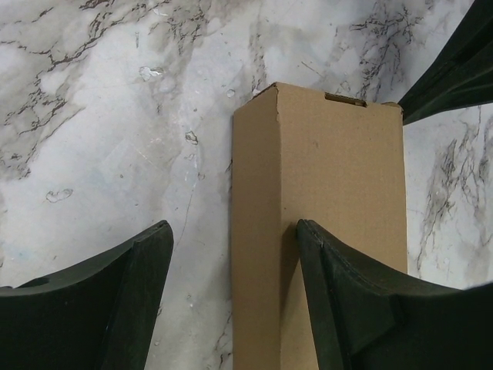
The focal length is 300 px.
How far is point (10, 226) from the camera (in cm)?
14.8
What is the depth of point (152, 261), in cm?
11.6
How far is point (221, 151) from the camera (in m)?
0.196
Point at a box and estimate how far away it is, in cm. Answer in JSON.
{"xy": [319, 156], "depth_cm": 16.0}
